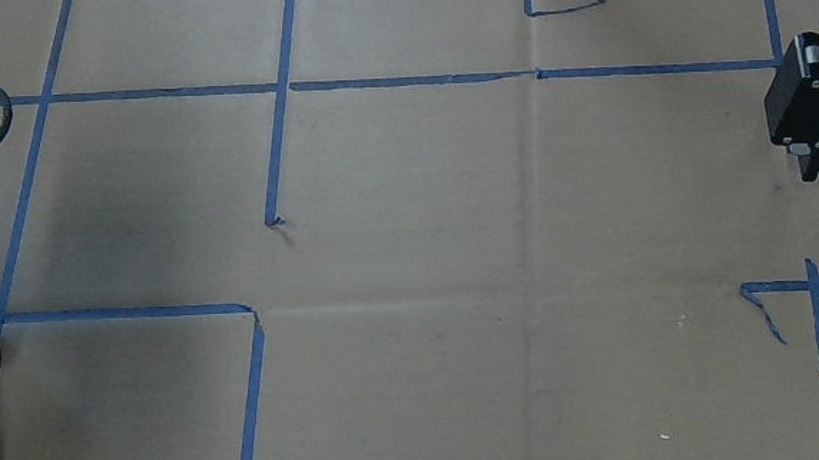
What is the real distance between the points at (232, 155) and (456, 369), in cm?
31.4
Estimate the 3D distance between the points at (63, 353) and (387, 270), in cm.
29.5
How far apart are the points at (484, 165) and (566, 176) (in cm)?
7.8
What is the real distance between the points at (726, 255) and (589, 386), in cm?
17.5
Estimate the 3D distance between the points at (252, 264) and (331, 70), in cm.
22.2
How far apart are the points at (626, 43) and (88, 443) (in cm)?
62.4
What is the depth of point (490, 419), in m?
0.838
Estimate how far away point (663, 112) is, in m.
0.953
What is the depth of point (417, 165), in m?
0.946
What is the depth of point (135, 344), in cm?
89.0
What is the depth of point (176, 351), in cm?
88.3
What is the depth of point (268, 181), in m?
0.948
